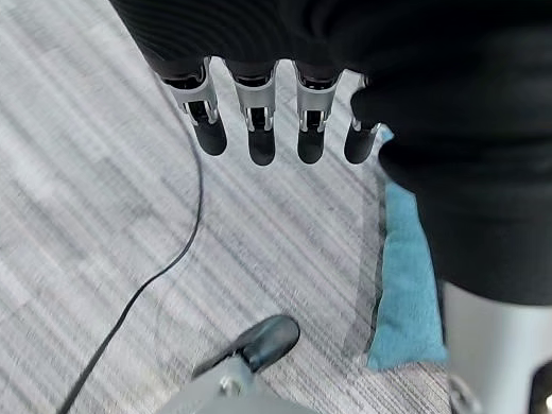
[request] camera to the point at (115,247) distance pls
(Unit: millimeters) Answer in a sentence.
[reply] The distance from the camera to the point at (115,247) is 583 millimeters.
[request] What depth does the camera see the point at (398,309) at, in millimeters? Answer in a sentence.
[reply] The point at (398,309) has a depth from the camera of 536 millimeters.
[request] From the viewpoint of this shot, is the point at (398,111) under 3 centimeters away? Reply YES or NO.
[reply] NO
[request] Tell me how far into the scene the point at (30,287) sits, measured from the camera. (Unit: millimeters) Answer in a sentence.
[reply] The point at (30,287) appears at a camera distance of 567 millimeters.
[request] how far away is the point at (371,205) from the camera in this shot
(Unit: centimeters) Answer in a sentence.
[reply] The depth of the point at (371,205) is 62 centimeters.
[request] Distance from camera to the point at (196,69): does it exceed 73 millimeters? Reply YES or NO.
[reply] YES
